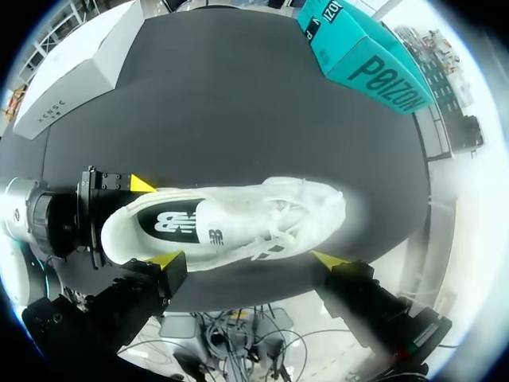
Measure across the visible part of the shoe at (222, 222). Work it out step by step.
Real span ≈ 7.0 cm
Edges: (219, 187), (227, 263)
Span in pixels = √((227 - 219)² + (263 - 187)²) = 76 px
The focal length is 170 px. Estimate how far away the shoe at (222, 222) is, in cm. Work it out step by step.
Depth = focal length · real span / span in pixels = 170 · 7.0 / 76 = 15.7 cm
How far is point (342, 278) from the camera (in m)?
0.068
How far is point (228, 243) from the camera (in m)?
0.151
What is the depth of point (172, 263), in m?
0.085
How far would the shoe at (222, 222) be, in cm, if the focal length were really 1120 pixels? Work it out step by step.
Depth = focal length · real span / span in pixels = 1120 · 7.0 / 76 = 103.2 cm
